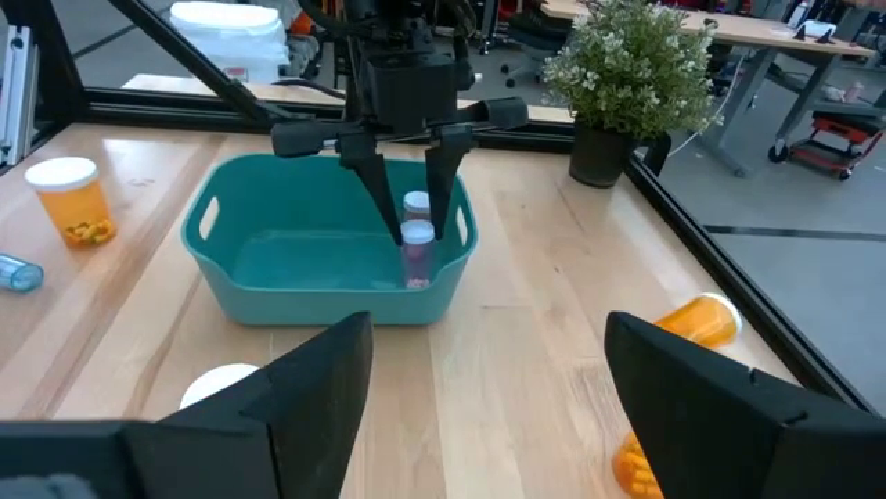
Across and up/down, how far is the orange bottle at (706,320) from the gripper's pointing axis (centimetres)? right by 19 cm, then down by 12 cm
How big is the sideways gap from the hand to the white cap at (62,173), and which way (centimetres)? left by 32 cm
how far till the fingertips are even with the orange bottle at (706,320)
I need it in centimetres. 21 cm
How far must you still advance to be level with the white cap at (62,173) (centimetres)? 26 cm
